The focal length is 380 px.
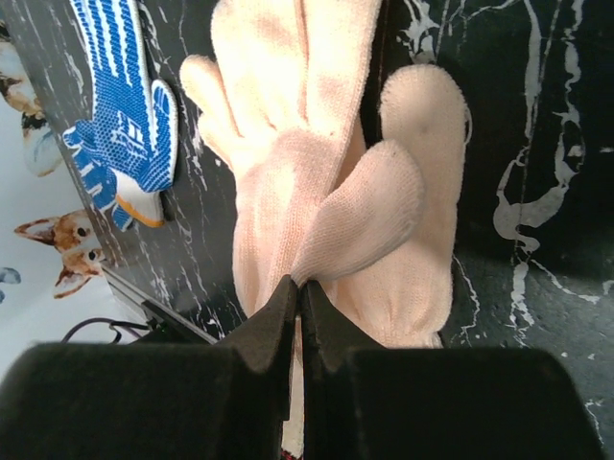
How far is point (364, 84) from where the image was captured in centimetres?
13.5

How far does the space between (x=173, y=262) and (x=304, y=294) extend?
0.32m

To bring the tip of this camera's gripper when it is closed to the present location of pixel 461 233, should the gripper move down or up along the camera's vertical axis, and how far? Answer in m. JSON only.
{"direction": "up", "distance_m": 0.020}

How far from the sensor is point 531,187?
0.12 meters

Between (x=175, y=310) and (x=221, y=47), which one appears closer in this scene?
(x=221, y=47)

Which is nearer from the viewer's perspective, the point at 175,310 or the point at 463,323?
the point at 463,323

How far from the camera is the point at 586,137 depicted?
10.5 cm

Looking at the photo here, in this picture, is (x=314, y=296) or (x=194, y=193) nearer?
(x=314, y=296)

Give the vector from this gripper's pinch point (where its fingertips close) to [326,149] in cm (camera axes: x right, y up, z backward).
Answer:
(1.0, 5.3, 0.0)

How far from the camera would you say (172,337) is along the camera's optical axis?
470mm

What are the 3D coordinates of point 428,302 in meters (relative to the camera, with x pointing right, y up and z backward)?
(0.051, -0.029, -0.159)

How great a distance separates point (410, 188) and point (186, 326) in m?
0.42

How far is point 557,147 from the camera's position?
11.1 centimetres

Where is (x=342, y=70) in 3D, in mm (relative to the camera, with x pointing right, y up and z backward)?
(12, 60, -136)

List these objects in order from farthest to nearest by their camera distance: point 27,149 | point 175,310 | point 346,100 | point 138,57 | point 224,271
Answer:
point 27,149 → point 175,310 → point 224,271 → point 138,57 → point 346,100

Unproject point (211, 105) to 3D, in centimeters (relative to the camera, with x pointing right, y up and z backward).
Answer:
(-5.0, 6.7, -19.7)

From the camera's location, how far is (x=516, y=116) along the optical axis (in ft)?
0.38

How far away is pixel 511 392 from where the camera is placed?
31 mm

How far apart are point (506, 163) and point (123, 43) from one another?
0.911ft

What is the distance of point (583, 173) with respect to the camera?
0.357 ft

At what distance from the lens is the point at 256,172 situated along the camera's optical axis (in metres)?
0.19

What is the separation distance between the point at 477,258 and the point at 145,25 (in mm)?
254

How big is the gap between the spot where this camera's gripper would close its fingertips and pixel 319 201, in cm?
3.3

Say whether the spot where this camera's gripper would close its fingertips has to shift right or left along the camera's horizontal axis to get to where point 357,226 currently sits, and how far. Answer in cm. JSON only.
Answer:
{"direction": "right", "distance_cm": 1.9}

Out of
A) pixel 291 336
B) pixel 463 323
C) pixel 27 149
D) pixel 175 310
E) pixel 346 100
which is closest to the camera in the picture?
pixel 291 336

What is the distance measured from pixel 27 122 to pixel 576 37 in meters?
0.74

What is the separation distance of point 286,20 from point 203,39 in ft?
0.28
